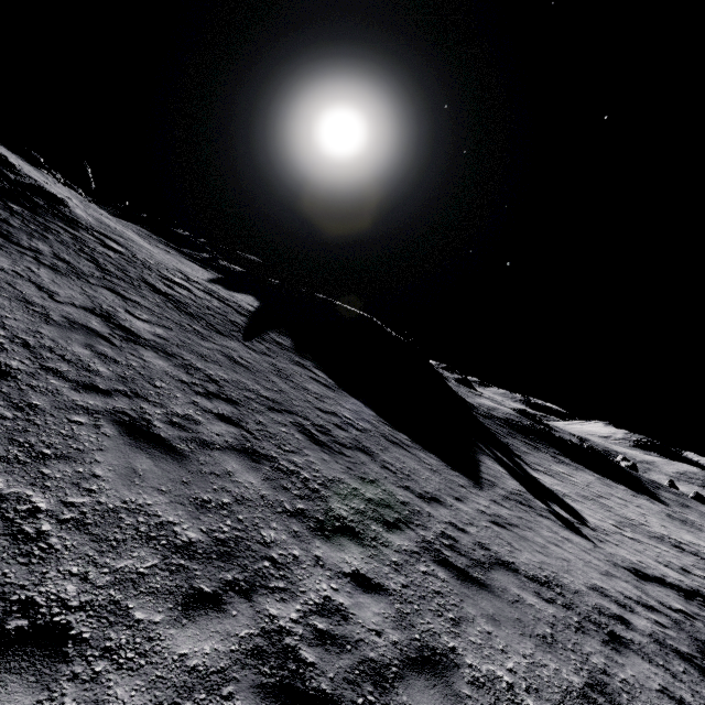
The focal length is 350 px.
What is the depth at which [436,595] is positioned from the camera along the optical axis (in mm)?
5461

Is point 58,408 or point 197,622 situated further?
point 58,408

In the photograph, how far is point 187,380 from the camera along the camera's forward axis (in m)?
8.15

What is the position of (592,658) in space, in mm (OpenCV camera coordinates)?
(3964, 5057, 5832)

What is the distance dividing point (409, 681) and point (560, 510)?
1402cm

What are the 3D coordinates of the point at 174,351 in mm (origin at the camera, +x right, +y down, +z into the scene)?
(-4716, -15, 9344)

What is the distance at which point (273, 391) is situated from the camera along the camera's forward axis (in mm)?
10555

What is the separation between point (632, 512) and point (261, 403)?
2678cm

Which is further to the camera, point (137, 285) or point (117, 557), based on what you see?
point (137, 285)

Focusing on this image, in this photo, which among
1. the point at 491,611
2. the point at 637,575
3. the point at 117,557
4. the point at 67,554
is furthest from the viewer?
the point at 637,575

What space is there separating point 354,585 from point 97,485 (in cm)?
350

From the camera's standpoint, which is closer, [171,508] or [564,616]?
[171,508]

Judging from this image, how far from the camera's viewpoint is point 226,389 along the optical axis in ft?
29.0

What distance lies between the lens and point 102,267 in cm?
1336

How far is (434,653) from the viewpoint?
14.2 ft

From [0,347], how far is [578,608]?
1172 cm

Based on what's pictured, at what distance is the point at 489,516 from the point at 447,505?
1.71m

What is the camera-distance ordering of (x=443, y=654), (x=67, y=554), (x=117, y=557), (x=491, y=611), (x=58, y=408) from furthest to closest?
(x=491, y=611) → (x=58, y=408) → (x=443, y=654) → (x=117, y=557) → (x=67, y=554)

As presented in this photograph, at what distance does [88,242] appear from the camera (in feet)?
51.9

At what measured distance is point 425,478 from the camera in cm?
1041

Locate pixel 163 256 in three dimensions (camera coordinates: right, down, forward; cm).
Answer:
(-1308, -667, 2441)

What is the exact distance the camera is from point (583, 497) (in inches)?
810

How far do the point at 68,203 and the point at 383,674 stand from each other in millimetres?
27174
